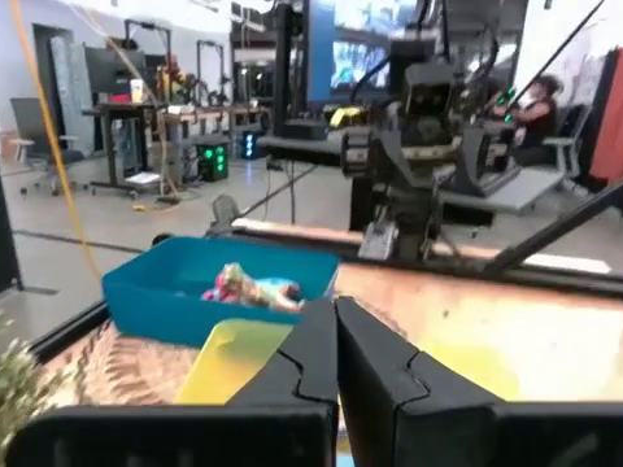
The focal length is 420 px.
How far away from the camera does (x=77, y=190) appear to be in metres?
4.297

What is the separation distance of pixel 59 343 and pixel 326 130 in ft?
3.284

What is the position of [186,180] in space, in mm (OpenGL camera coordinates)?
(-1455, 609, -4804)

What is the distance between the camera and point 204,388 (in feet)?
1.105

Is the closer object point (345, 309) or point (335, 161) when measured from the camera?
point (345, 309)

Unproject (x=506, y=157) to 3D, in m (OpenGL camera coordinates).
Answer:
(0.218, 0.085, -0.481)

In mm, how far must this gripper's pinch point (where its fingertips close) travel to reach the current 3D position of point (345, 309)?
14

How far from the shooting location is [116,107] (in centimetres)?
400.2

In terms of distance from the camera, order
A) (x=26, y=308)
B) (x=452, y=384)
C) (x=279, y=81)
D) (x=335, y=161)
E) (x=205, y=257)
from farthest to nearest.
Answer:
(x=26, y=308)
(x=279, y=81)
(x=335, y=161)
(x=205, y=257)
(x=452, y=384)

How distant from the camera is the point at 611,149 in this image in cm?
414.2

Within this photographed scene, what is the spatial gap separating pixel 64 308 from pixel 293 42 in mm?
1806

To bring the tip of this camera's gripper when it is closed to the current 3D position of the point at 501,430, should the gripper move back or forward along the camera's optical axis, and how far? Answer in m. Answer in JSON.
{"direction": "back", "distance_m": 0.074}

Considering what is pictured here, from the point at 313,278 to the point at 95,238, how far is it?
2.968 meters

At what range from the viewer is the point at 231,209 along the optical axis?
222.8 centimetres

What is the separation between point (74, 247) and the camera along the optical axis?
294.3 cm

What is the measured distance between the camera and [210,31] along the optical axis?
496.1cm

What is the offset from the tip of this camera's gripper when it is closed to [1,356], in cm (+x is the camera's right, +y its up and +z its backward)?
(-15.9, -4.1, -8.9)

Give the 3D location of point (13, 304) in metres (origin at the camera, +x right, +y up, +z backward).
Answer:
(-1.593, -0.378, -2.144)

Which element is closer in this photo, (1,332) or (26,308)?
(1,332)

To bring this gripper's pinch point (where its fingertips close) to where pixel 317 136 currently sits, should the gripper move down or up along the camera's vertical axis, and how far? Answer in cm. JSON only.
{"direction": "up", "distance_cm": 31.1}

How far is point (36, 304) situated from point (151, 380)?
7.232 feet

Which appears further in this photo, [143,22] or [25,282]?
[143,22]

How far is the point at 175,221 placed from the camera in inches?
138.46

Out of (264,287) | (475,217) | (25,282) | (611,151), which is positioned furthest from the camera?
(611,151)

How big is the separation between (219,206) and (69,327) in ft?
5.897

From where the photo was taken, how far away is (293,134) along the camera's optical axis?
127.6cm

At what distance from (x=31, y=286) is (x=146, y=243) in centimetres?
84.1
